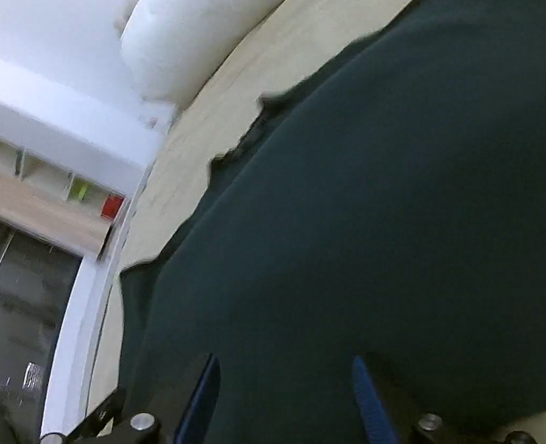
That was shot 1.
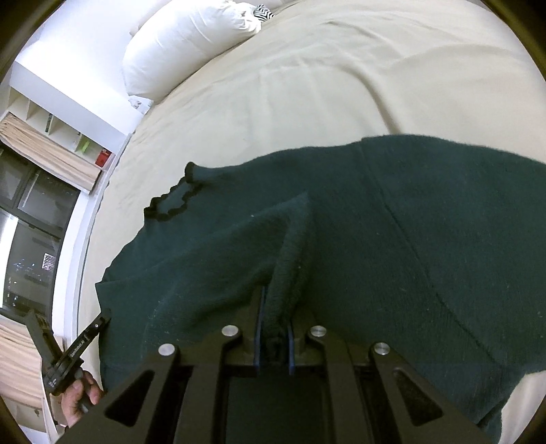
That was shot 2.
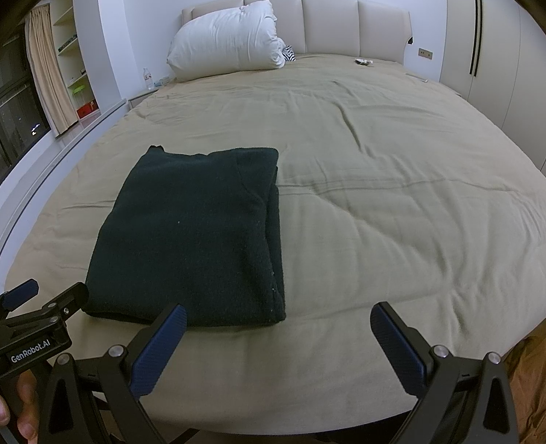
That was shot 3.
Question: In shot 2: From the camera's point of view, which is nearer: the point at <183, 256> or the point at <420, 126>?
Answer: That would be the point at <420, 126>.

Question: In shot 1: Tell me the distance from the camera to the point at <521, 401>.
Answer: I'd estimate 6.6 centimeters.

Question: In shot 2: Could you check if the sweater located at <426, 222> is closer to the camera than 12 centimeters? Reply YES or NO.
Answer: YES

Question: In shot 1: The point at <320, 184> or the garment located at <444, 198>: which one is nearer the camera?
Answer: The garment located at <444, 198>.

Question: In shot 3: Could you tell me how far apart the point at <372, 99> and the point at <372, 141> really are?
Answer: I'd say 34.4 centimeters.

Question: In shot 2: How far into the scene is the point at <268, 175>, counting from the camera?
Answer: Roughly 15.3 centimeters.

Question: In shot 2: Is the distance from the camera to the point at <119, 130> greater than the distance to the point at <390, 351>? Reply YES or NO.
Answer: YES

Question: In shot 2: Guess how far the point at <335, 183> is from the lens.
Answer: Roughly 12.2 centimeters.

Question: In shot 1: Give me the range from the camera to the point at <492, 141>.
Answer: It's roughly 11.6 centimeters from the lens.

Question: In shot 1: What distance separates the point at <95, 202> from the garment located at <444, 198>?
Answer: 254.3 centimeters

